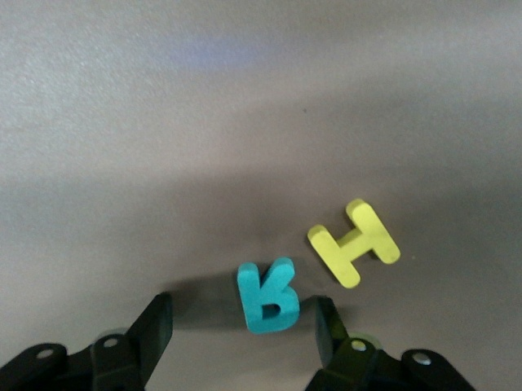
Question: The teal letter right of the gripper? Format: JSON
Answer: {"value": true}

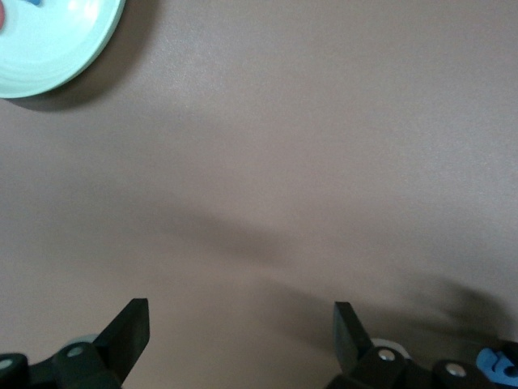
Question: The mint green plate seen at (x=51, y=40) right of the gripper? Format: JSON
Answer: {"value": false}

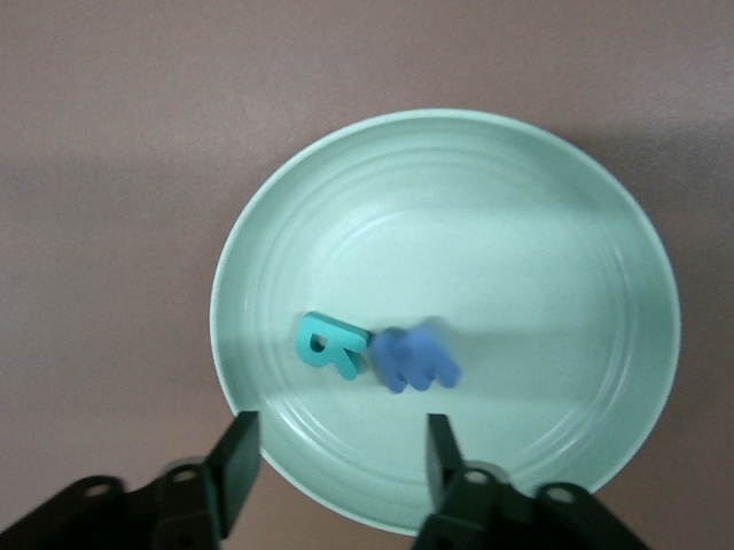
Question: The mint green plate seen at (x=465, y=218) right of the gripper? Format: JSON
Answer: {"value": true}

